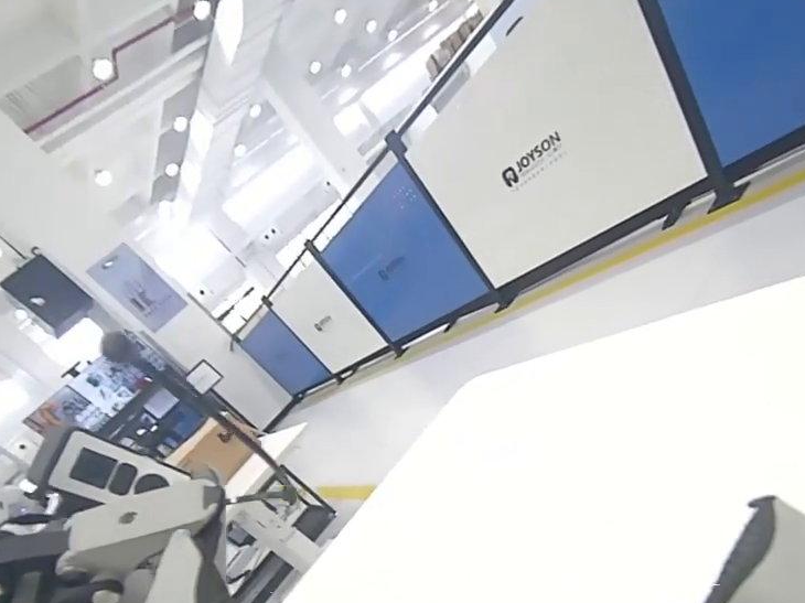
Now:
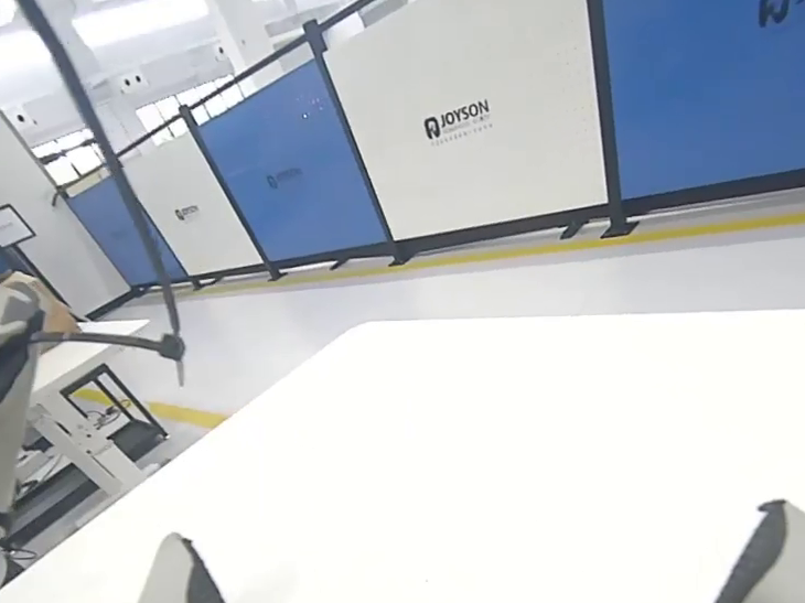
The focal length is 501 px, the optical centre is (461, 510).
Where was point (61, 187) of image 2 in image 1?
[234, 335]
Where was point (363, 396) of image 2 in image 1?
[478, 449]
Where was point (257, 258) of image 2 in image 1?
[382, 342]
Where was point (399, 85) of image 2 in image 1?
[474, 151]
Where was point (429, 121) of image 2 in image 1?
[506, 172]
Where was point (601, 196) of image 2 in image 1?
[698, 173]
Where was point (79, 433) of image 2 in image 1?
[272, 526]
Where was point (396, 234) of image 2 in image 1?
[495, 282]
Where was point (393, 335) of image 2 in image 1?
[497, 386]
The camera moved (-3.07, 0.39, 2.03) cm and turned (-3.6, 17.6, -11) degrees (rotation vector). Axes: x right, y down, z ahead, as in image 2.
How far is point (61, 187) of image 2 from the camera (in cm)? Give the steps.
In image 1: (234, 335)
Lens distortion: too large to triangulate
Depth by eye ≈ 386.4 cm
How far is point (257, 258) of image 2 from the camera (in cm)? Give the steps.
In image 1: (382, 342)
Lens distortion: small
Corrected for the turn = (382, 342) rotated by (3.6, -17.6, 11) degrees = (250, 259)
Parallax in x = 250 − 257 = -7 px, too small to triangulate
Depth by eye ≈ 347.1 cm
